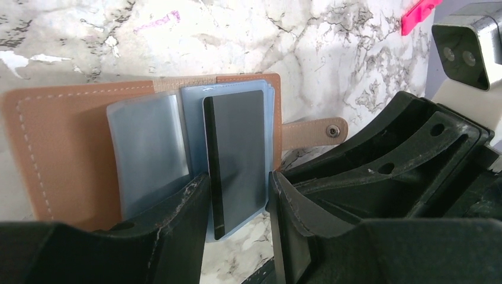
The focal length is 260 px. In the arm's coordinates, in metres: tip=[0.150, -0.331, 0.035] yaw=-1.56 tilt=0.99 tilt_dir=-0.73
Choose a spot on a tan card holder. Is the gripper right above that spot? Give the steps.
Tan card holder: pixel (54, 115)
Where the gripper would land: (231, 174)
Offset right in the picture ≈ -0.080 m
Offset up in the picture ≈ 0.040 m
Picture right, in the arm's axes = (cos(yaw), sin(yaw)) = (cos(-1.56), sin(-1.56)) = (0.011, -1.000)
Picture up, in the arm's axes = (-sin(yaw), cos(yaw)) = (1.000, 0.011)
Move = offset right · picture right + offset up · picture up = -0.080 · (0.011, -1.000) + 0.040 · (1.000, 0.011) = (0.039, 0.080) m
Target = tip + move = (0.150, -0.331) + (0.039, 0.080) = (0.189, -0.251) m
Length of the move = √(0.039² + 0.080²) = 0.089 m
Lined up (within 0.02 m)? 0.089 ≥ 0.02, so no
